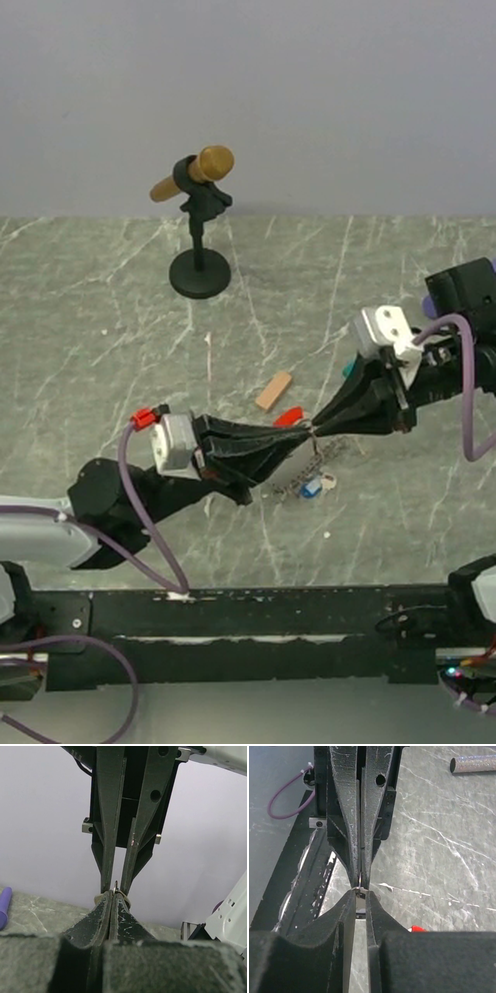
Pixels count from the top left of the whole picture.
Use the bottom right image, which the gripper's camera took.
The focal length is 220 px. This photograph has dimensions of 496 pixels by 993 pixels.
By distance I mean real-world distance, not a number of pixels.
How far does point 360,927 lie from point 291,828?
10.98 inches

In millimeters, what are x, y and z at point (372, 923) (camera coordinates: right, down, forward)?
(0, 22, 90)

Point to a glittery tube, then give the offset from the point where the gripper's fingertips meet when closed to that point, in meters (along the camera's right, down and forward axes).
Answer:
(491, 762), offset (0.325, -0.303, 0.446)

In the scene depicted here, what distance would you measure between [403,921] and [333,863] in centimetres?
19.3

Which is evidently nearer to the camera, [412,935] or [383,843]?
[412,935]

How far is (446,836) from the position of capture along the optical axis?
53.2cm

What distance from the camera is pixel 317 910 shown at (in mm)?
445

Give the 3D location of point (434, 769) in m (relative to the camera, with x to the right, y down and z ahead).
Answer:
(0.173, -0.280, 0.623)

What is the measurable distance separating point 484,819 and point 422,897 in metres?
0.268

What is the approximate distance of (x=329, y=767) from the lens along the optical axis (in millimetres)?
176

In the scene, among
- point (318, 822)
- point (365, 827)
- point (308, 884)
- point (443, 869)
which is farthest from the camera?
point (443, 869)

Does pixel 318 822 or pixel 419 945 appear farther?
pixel 318 822

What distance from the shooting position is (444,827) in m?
0.543

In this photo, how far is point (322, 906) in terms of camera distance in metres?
0.449

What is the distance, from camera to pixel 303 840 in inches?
19.84

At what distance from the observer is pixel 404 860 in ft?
1.644

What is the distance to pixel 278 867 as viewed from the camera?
0.473 meters

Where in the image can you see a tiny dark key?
(358, 910)

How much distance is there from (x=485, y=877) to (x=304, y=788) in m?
0.485
